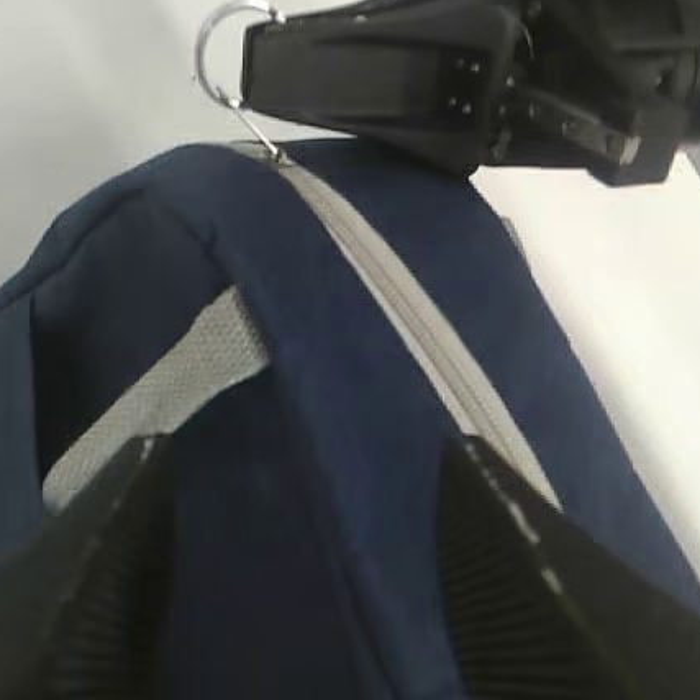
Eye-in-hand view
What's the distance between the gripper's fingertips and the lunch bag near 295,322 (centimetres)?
Around 5.9 centimetres, I'd say.
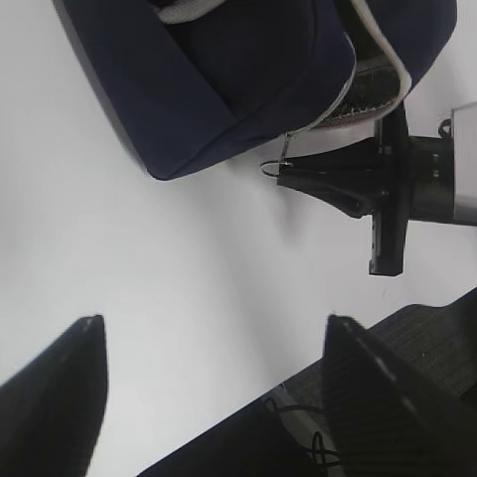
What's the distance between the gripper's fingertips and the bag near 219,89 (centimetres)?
Around 21.2 centimetres, I'd say.
